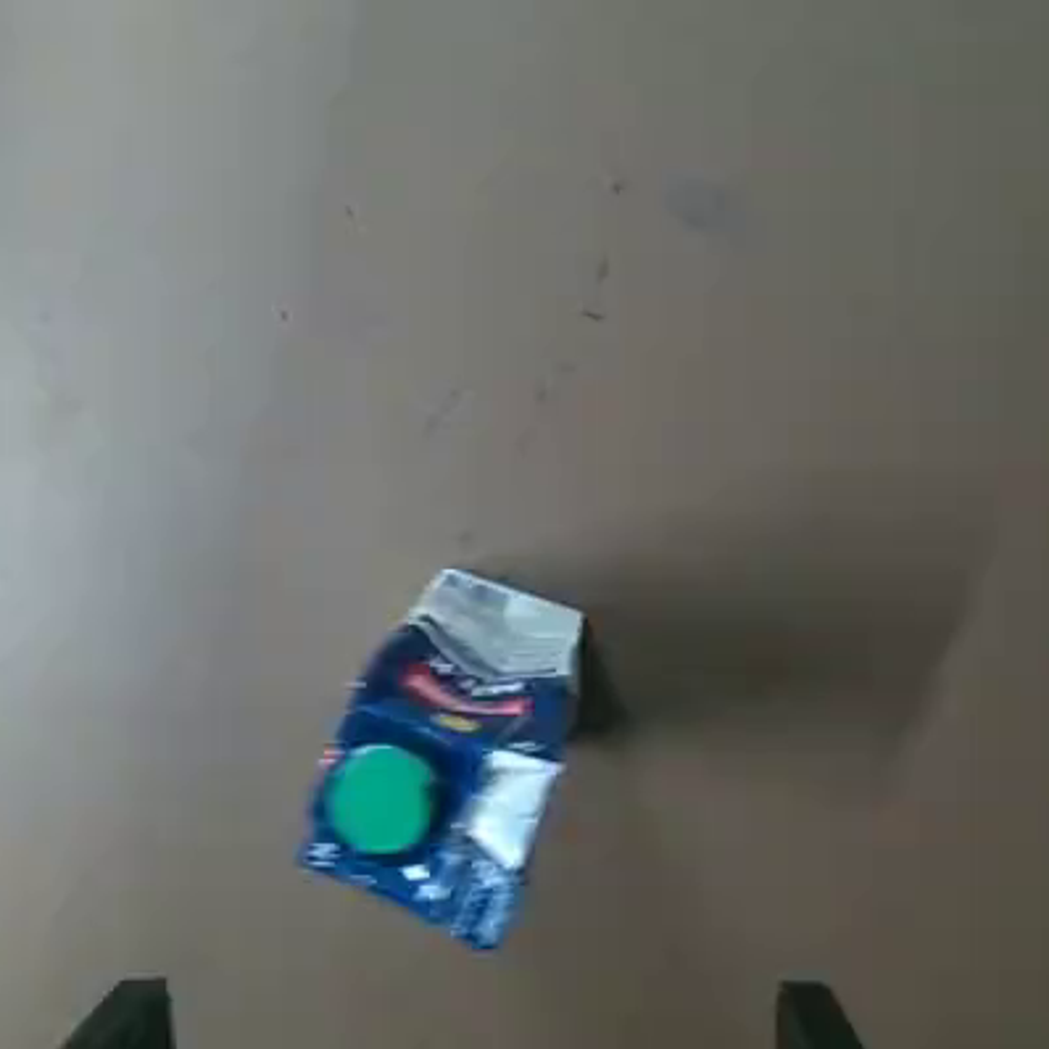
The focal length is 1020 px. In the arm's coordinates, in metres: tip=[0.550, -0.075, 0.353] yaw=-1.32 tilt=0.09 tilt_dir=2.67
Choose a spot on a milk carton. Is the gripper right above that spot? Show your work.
Milk carton: pixel (444, 786)
Spot straight below the gripper: (556, 663)
Gap right in the image ≈ -0.031 m
Gap up in the image ≈ -0.022 m
Image right, in the arm's axes = (cos(yaw), sin(yaw)) = (cos(-1.32), sin(-1.32)) = (0.248, -0.969)
Image up, in the arm's axes = (-sin(yaw), cos(yaw)) = (0.969, 0.248)
Move = gap right * image right + gap up * image up = -0.031 * (0.248, -0.969) + (-0.022) * (0.969, 0.248) = (-0.029, 0.025) m
New position = tip + move = (0.550, -0.075) + (-0.029, 0.025) = (0.521, -0.050) m
Length of the move = sqrt((-0.029)^2 + 0.025^2) = 0.038 m
Lined up (within 0.02 m)? 0.038 >= 0.02, so no
